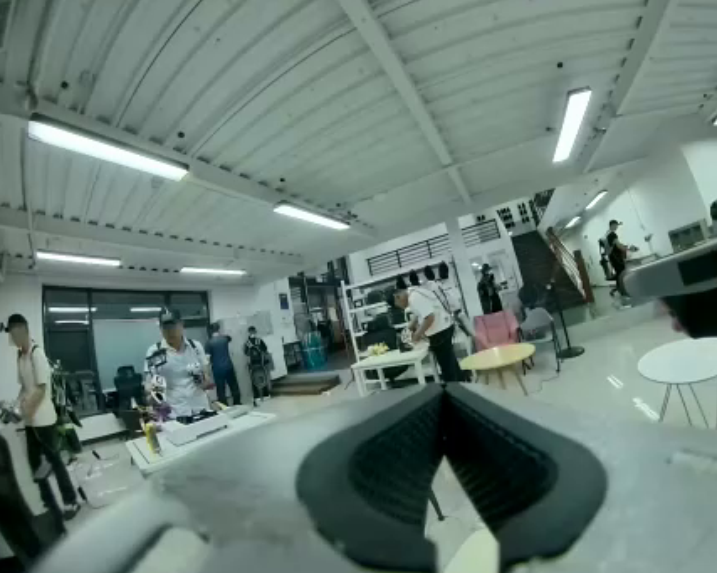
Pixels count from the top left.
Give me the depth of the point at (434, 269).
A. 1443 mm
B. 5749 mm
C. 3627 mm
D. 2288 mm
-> C
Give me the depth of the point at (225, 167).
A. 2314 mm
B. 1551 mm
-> A
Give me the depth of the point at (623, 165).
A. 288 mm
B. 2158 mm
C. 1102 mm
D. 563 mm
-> B
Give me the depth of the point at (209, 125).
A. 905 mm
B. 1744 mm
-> B
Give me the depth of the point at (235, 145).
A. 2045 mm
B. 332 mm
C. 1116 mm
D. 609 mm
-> A
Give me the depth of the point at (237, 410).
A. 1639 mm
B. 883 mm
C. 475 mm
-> A
